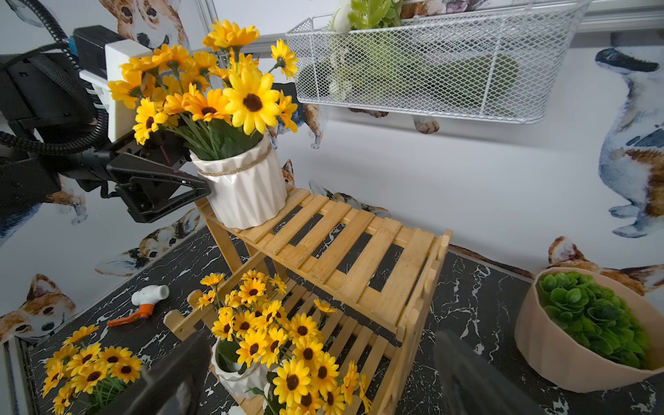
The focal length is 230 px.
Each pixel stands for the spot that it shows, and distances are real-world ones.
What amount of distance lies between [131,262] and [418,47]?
84.2 cm

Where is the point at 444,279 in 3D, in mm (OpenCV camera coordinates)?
(267, 141, 505)

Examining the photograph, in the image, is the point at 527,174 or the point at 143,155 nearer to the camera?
the point at 143,155

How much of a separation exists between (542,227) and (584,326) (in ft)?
0.658

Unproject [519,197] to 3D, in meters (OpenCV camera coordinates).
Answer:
(0.378, -0.023, 0.443)

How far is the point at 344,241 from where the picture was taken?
0.234 meters

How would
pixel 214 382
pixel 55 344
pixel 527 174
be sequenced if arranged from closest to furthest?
pixel 214 382, pixel 527 174, pixel 55 344

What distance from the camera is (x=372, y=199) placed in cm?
66.9

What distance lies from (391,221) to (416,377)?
0.962ft

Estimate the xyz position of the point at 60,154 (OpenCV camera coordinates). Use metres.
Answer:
(-0.267, -0.053, 0.236)

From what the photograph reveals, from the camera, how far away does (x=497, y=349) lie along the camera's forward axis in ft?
0.246

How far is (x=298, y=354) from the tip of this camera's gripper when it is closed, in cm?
19.9

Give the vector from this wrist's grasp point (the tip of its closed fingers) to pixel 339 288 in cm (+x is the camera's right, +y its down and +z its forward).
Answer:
(1.3, 1.0, 9.8)

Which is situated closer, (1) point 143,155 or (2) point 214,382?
(2) point 214,382

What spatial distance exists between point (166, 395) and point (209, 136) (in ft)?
0.664

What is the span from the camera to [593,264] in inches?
16.82

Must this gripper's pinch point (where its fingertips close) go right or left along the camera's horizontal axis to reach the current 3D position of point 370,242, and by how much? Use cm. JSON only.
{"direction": "right", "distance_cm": 4.6}

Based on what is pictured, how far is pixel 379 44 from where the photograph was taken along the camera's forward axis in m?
0.331

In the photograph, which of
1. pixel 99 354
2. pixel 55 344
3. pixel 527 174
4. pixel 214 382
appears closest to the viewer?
pixel 214 382

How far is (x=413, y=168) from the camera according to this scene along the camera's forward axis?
0.543 m

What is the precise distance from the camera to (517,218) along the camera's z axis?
46.4 centimetres

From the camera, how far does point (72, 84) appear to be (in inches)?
8.57

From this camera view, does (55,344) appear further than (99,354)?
Yes

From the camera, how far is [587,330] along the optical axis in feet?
0.982

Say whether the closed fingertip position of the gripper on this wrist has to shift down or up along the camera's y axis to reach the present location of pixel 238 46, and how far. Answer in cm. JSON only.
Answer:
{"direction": "up", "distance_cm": 16.6}

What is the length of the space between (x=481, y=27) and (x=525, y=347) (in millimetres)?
430

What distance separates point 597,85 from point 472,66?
0.191m
